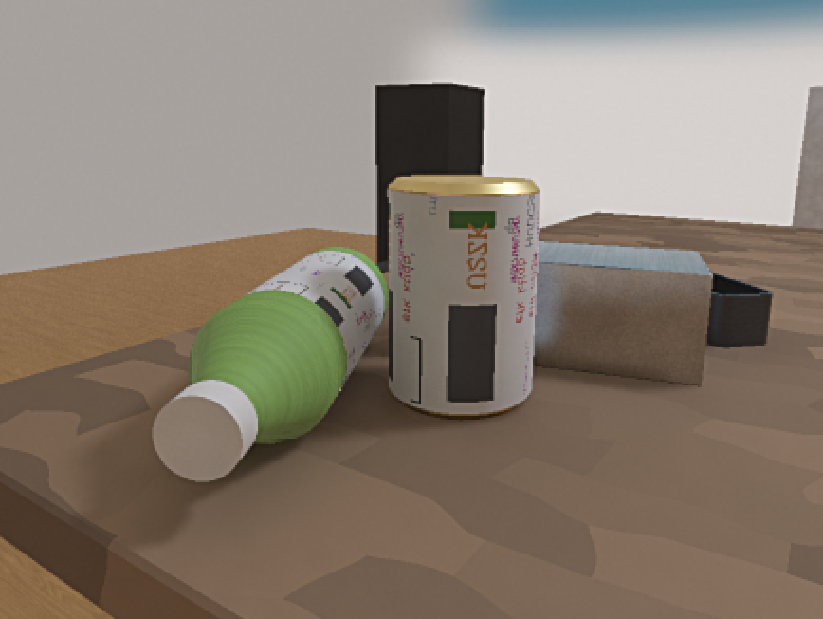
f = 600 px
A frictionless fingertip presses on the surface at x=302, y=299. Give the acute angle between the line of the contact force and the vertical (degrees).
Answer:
24°.
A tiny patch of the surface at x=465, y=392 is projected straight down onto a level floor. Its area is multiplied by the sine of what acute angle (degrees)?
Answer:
0°.
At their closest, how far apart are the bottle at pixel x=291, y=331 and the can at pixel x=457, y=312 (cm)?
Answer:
1cm.
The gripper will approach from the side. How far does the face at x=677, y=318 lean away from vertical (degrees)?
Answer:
0°.
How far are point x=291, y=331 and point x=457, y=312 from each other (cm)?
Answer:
7cm.
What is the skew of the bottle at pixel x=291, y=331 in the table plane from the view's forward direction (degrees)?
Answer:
7°.
